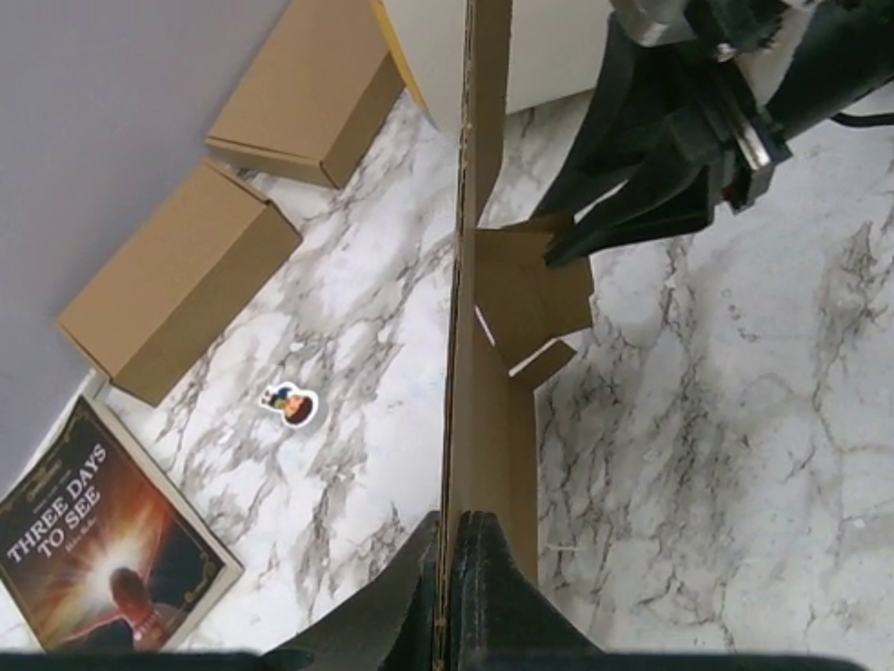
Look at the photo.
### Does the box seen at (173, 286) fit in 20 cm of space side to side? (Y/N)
Y

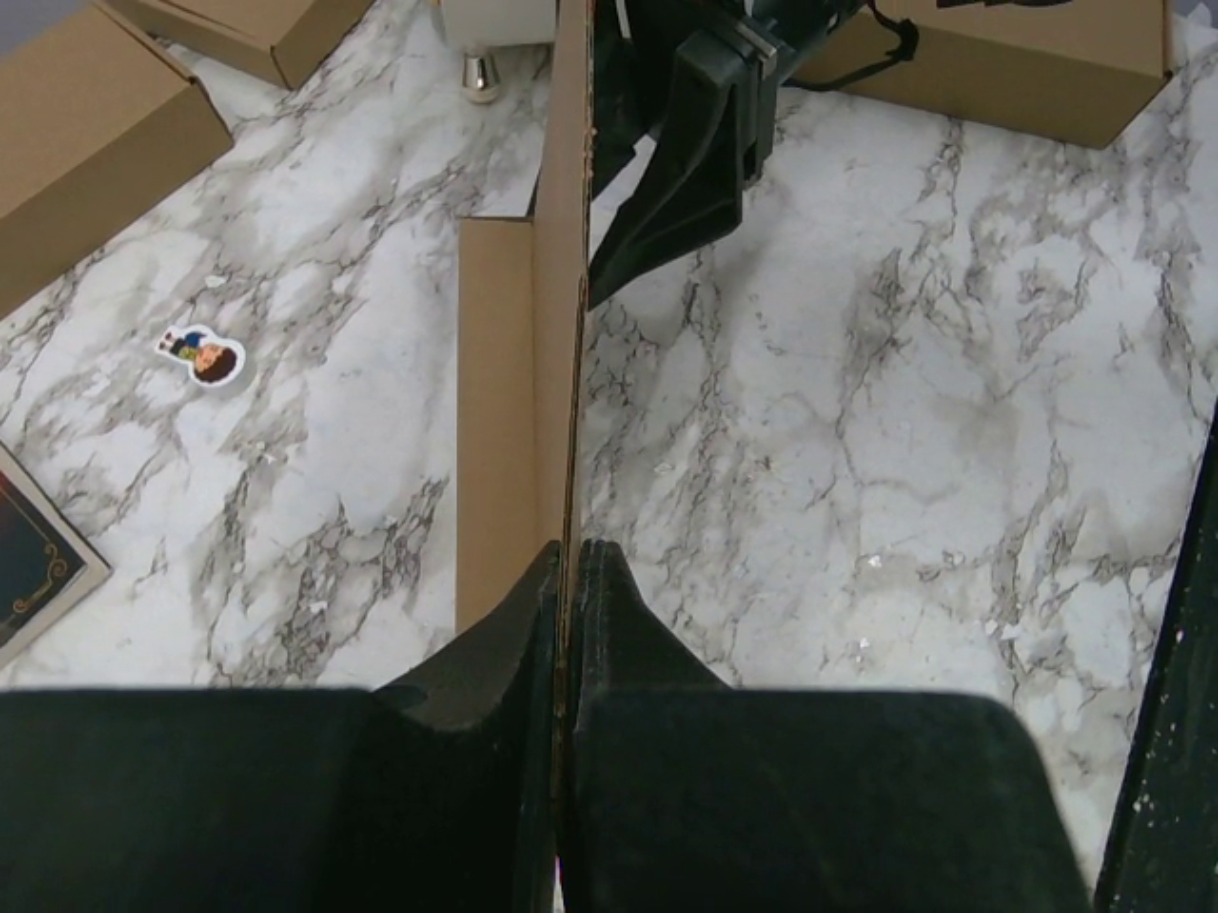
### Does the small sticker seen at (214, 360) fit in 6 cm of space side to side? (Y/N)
Y

